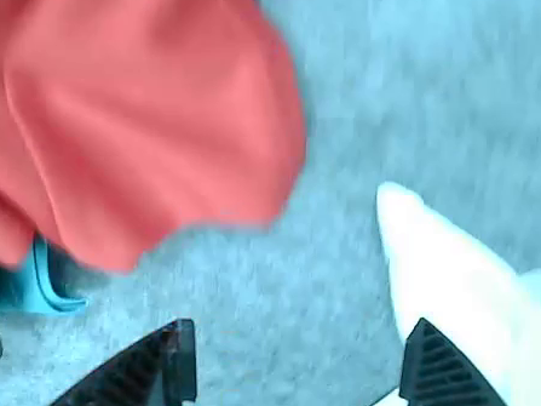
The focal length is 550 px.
Q: From where this photo was taken, how far away is the red shirt at pixel [96, 102], in centimetres? Format: JSON
A: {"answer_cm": 14.3}
Q: Quick check: how far is the red shirt at pixel [96, 102] from the point at [421, 27], in centimetres? Format: JSON
A: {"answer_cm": 10.1}
Q: whats closer to the camera the point at [56, 335] or the point at [421, 27]
Format: JSON
A: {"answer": "point at [421, 27]"}
Q: Pick the nearer of the point at [253, 58] and the point at [309, 250]. Format: JSON
A: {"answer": "point at [253, 58]"}
Q: In the actual world, the point at [243, 325] is how far from the point at [437, 114], in centimetres? Format: JSON
A: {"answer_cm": 10.2}
Q: What's the as-the-crow-flies distance from the point at [309, 250] to the point at [253, 58], in centimetres? Format: JSON
A: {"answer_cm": 7.6}
